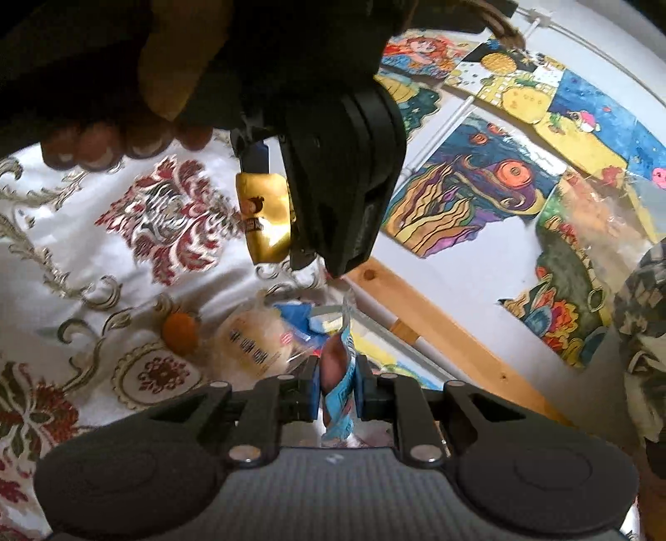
Query: What distance is the small orange ball at (x=179, y=328) from the camera at? Use centimetres.
Result: 23.8 cm
Query: Camera-wise, pixel (x=306, y=320) or the round rice cracker pack at (x=254, y=345), which is closer?
Result: The round rice cracker pack at (x=254, y=345)
Query: i need the depth for pixel (x=546, y=151)
Use centimetres.
Result: 53.3 cm
Query: Please report the distance between the lens and pixel (x=587, y=300). Use centimetres.
Result: 46.6 cm
Query: distance camera pixel (x=587, y=310)
Use centimetres.
Result: 46.4 cm
